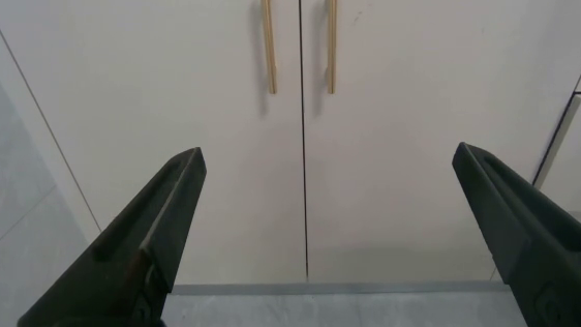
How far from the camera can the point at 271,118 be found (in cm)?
52.0

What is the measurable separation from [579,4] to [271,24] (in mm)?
401

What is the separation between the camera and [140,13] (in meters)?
0.444

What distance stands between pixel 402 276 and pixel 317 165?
1.162 ft

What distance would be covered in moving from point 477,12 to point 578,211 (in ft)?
1.520

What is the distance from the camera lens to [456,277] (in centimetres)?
71.2

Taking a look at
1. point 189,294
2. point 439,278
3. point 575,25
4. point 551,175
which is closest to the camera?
point 575,25

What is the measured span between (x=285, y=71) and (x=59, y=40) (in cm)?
31.2

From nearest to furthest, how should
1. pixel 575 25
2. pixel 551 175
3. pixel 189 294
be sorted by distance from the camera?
pixel 575 25 → pixel 551 175 → pixel 189 294

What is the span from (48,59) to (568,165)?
0.843 m

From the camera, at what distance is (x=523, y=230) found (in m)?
0.083

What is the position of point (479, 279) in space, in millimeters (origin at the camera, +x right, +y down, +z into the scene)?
(429, 264, 721)

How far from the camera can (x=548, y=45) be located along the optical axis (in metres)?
0.442

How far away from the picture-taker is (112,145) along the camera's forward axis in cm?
55.7

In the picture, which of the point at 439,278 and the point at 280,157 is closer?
the point at 280,157

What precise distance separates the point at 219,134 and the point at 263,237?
0.237 meters

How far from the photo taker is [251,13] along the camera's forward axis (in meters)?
0.438

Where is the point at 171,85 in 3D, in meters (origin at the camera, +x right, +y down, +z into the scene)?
(-0.172, -0.114, 0.497)

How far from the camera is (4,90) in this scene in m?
0.513

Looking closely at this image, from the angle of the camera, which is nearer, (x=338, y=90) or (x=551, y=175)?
(x=338, y=90)

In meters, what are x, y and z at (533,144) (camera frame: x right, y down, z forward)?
(0.406, -0.032, 0.528)

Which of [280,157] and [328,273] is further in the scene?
[328,273]

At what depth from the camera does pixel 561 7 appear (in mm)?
416
